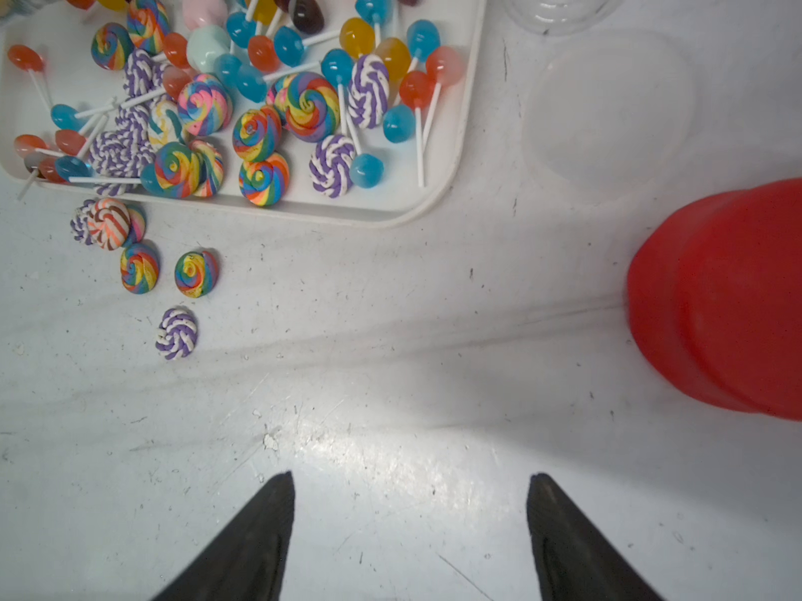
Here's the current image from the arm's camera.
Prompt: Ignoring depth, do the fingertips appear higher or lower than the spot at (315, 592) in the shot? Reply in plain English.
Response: The fingertips are higher in the shot.

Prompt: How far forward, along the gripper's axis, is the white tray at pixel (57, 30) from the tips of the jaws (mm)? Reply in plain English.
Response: The white tray is 201mm ahead.

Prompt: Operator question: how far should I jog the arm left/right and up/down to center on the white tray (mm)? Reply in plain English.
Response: 229mm to the left and 137mm up, then it's aligned.

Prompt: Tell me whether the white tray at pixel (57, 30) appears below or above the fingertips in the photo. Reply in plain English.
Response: The white tray at pixel (57, 30) appears above the fingertips in the photo.

